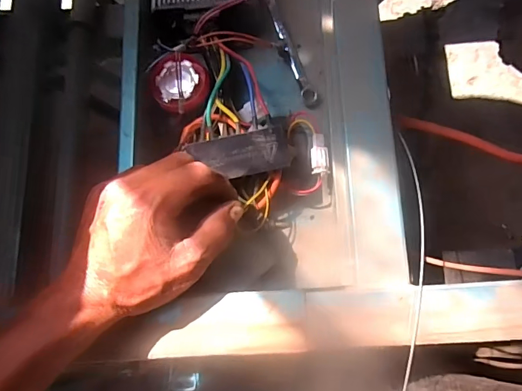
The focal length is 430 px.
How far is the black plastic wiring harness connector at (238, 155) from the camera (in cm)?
34.9
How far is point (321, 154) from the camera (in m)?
0.367
